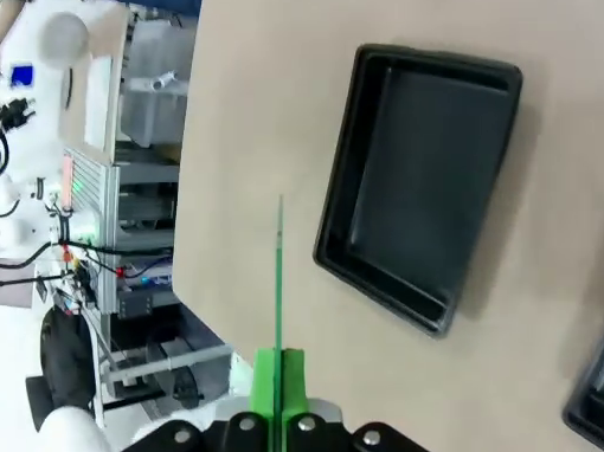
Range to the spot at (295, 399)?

11.9 centimeters.

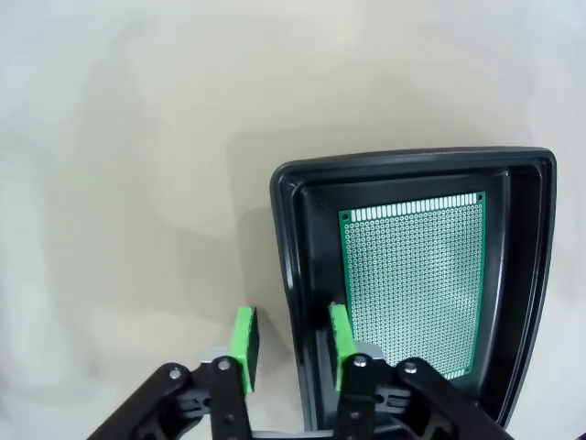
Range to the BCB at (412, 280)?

16.4 centimeters.

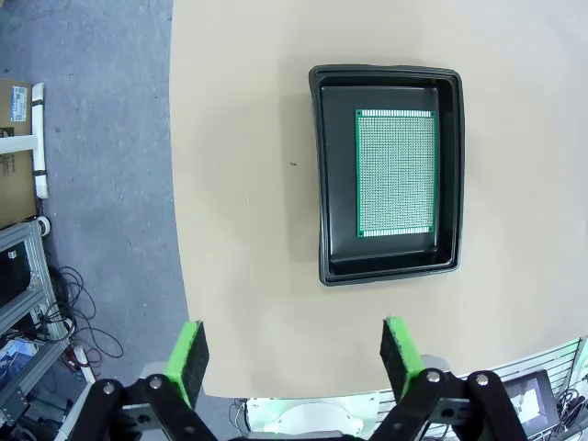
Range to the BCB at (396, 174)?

30.0 centimeters.

